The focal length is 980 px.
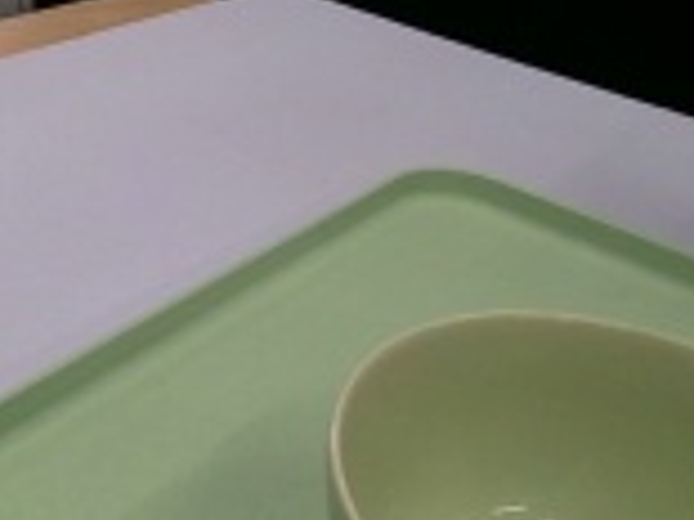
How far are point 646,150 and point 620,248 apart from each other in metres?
0.135

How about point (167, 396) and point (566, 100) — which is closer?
point (167, 396)

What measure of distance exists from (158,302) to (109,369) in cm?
5.1

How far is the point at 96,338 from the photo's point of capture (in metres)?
0.310

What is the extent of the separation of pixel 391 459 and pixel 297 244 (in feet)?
0.492

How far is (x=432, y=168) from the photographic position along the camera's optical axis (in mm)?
441

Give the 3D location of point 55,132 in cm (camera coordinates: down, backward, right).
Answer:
(-5.9, -43.6, -13.3)

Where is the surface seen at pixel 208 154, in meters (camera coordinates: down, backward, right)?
(-0.048, -0.446, -0.064)

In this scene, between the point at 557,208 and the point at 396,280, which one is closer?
the point at 396,280

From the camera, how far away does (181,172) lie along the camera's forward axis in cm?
42.6

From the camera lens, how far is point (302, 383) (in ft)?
1.013

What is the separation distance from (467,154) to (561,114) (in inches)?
3.69

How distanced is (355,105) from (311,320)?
212 millimetres

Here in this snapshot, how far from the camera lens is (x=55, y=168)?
0.408 metres

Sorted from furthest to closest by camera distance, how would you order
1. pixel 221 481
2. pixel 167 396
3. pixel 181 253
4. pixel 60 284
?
pixel 181 253 > pixel 60 284 > pixel 167 396 > pixel 221 481

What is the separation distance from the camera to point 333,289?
36.0 cm

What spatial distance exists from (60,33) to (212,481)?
0.426 m

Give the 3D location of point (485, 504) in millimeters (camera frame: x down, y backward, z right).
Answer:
(63, -257, 35)

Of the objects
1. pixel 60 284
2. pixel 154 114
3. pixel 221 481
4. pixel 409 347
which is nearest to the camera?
pixel 409 347

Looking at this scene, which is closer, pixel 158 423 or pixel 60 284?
pixel 158 423

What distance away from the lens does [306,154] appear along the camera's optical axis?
1.522 feet

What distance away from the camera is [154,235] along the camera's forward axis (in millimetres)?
374

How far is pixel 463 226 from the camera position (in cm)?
42.5
